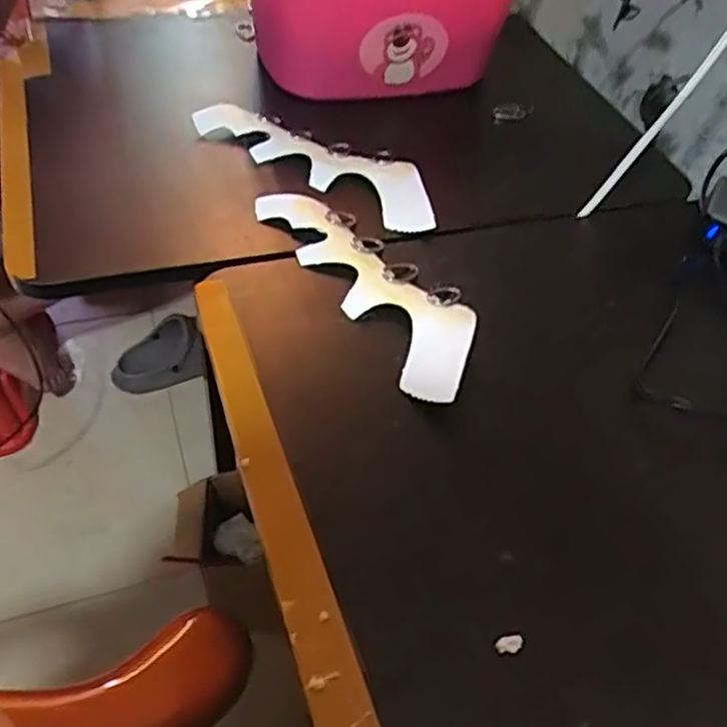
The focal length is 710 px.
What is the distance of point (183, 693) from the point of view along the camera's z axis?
42.1cm

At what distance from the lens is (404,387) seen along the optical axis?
463 mm

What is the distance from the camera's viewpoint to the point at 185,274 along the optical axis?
526mm

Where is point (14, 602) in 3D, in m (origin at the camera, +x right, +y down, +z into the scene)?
(-0.535, 0.366, 1.092)

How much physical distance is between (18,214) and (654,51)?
777mm

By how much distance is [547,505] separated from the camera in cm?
41.9

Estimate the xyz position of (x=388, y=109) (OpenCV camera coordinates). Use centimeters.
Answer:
(2.4, -24.9, 69.8)

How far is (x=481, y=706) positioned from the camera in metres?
0.343

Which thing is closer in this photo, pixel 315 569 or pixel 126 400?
pixel 315 569

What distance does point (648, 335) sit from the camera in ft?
1.685

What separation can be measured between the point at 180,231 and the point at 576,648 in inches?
16.05

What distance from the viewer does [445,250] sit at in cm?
55.6

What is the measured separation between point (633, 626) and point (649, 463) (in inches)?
4.45

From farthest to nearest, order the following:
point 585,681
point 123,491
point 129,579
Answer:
point 123,491 > point 129,579 > point 585,681

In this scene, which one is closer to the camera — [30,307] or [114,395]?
[30,307]

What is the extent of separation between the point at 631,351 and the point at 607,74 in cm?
56.2

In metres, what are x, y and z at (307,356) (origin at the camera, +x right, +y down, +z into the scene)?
(-0.038, -0.004, 0.482)

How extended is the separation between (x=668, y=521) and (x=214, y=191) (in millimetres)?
406

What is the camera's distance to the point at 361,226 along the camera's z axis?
0.571 meters

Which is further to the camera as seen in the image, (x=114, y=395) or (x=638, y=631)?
(x=114, y=395)

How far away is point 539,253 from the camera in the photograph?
571 mm

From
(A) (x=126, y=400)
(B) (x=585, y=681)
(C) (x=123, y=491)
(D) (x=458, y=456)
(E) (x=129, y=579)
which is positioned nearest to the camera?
(B) (x=585, y=681)

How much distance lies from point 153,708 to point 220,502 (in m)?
0.687
